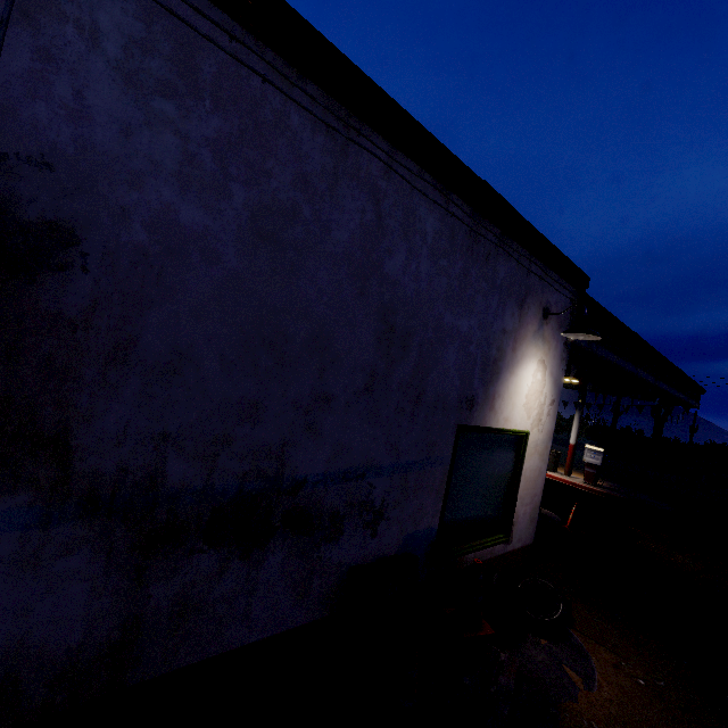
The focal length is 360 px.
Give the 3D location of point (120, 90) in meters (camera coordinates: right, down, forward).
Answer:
(-1.24, -1.39, 1.85)

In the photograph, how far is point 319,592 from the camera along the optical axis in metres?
3.05

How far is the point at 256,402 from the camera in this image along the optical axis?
2506mm

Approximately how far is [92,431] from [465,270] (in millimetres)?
3427

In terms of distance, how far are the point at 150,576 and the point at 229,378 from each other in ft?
4.17

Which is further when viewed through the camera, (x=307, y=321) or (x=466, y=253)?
(x=466, y=253)

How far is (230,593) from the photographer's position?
254cm

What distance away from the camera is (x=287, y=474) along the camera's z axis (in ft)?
8.95

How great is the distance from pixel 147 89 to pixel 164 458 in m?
2.03

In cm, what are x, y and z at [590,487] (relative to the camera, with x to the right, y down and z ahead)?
(880, 478, 1411)

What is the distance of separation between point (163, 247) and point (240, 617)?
8.37 feet

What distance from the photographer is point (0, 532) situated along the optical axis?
1748 millimetres

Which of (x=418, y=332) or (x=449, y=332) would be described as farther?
(x=449, y=332)

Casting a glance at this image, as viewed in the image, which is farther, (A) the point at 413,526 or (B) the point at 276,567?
(A) the point at 413,526

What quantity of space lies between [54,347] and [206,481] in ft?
3.71

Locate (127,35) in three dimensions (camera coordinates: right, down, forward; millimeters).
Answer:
(-1194, -1660, 1842)

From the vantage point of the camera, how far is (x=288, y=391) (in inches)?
104

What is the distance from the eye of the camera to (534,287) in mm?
4809

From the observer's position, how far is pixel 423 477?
3775 millimetres

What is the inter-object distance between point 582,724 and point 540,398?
3499 millimetres

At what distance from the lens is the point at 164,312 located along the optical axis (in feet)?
6.84

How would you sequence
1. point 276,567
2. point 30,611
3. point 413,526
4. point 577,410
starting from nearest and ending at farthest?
point 30,611, point 276,567, point 413,526, point 577,410

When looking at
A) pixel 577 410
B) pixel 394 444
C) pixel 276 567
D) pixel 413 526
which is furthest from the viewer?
pixel 577 410
